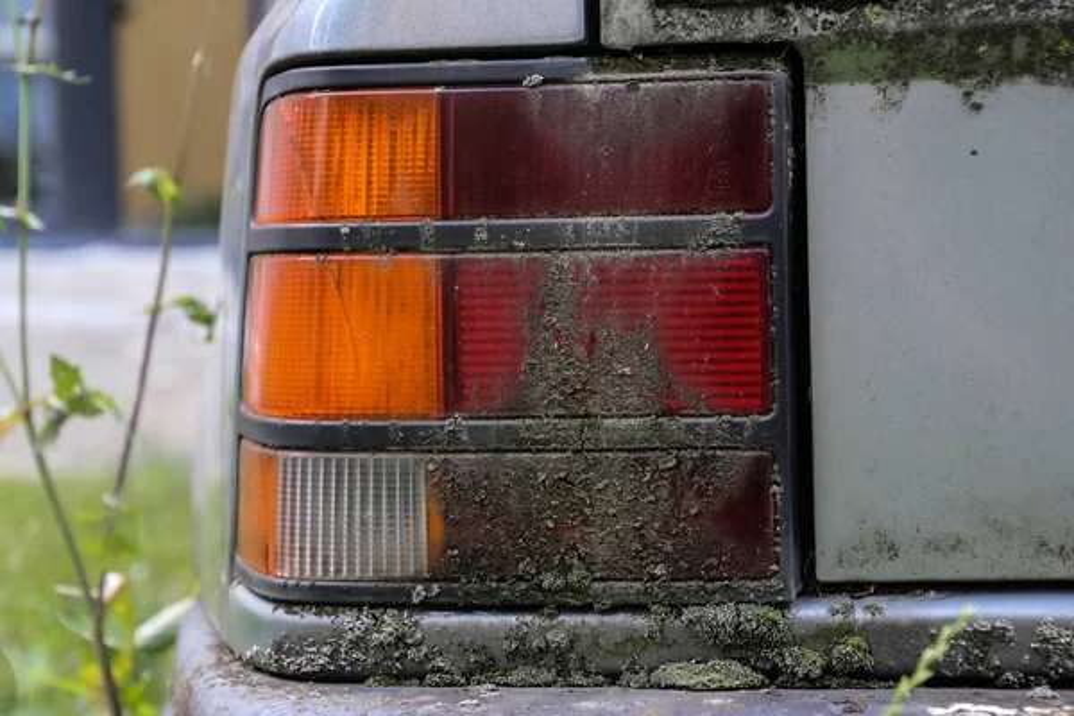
The distance from the camera to the tail light housing at (516, 337) is 32.7 in.
Taking depth into account, the orange turn signal lens at (344, 337) and the white reverse light lens at (351, 518) are 3.8 in apart.
distance from the tail light housing at (516, 337) to the spot at pixel (881, 349) is roughly 7.5 in
The spot at pixel (525, 264) and the spot at pixel (928, 423) are 8.9 in apart.
The camera sees the white reverse light lens at (351, 518) at a depth of 33.4 in.
The distance between the lens and the spot at pixel (928, 423) is 32.6 in.
